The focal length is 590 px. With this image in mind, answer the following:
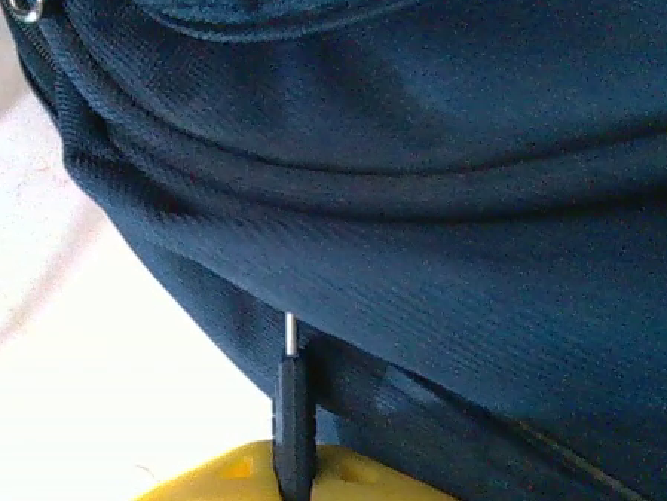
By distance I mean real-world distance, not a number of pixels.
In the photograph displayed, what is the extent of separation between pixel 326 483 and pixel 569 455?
0.032 meters

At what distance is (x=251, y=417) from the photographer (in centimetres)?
14.9

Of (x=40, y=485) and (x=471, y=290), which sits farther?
(x=40, y=485)

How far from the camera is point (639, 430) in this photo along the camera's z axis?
0.240 feet

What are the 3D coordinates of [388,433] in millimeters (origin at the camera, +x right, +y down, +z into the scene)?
(8, 27, 87)

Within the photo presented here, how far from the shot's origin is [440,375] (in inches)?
3.20

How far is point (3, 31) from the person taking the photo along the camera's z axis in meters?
0.257

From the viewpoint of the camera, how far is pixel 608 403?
0.073 meters

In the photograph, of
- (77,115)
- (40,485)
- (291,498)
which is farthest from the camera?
(40,485)

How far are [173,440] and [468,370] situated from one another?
110 mm

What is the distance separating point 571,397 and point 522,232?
0.022 metres

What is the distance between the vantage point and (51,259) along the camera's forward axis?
0.673 ft

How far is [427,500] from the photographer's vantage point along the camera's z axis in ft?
0.238

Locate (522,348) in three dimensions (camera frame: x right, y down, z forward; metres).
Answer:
(0.024, 0.012, 0.075)

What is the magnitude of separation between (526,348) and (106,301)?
149 millimetres

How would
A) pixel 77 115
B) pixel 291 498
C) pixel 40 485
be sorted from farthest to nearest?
pixel 40 485 → pixel 77 115 → pixel 291 498

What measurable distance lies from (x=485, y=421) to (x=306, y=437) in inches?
0.99

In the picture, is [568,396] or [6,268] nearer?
[568,396]

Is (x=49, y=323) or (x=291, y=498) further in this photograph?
(x=49, y=323)

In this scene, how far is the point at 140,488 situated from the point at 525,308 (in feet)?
0.439

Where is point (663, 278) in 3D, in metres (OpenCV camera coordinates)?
(0.038, 0.003, 0.071)

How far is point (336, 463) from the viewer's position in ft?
0.272

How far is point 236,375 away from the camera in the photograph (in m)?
0.154
